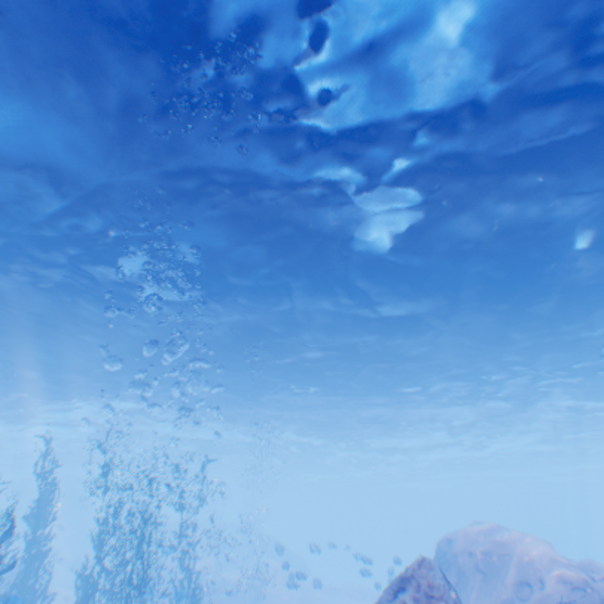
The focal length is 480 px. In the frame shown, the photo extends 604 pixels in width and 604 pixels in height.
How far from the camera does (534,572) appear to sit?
15.6m

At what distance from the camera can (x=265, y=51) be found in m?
8.25

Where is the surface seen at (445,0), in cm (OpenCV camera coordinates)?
(228, -481, 750)

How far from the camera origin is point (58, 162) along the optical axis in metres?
10.7

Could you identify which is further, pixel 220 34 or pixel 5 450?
pixel 5 450

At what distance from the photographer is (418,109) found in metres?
9.44

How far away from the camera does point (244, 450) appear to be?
46.0 meters

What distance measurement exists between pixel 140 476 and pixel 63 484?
17.6 m

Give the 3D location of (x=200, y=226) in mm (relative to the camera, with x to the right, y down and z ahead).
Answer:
(-2790, -2069, 12959)

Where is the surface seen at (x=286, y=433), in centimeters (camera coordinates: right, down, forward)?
(-129, 1067, 3900)

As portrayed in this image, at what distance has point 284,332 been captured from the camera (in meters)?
19.8

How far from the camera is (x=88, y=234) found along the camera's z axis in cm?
1321

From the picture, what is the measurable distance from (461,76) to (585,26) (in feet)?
6.66

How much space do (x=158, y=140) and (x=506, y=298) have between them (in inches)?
511

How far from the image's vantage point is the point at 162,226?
42.4 ft

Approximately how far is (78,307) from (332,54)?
13365mm

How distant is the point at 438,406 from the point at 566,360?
9.86m

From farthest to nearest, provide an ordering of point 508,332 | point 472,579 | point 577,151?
point 508,332
point 472,579
point 577,151

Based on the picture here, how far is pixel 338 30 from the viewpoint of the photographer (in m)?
7.92

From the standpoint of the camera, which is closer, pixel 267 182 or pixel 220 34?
pixel 220 34

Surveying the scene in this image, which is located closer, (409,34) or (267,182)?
(409,34)

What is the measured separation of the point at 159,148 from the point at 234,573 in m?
32.9

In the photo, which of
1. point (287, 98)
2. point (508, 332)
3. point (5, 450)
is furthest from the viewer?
point (5, 450)
